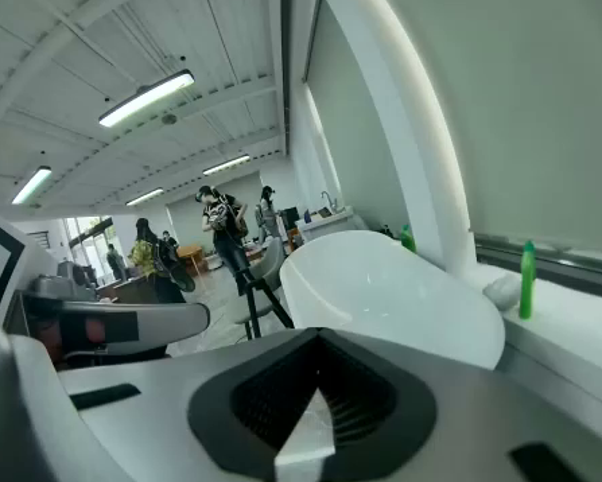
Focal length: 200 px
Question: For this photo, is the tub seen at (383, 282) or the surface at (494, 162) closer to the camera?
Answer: The surface at (494, 162)

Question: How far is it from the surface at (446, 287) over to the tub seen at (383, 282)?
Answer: 0.547m

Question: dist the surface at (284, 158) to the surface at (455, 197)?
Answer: 3.890m

